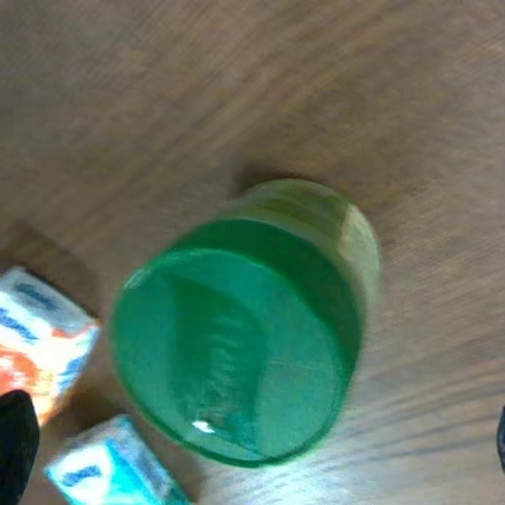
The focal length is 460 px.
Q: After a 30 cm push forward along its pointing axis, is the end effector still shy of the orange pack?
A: Nope
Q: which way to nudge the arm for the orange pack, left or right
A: Left
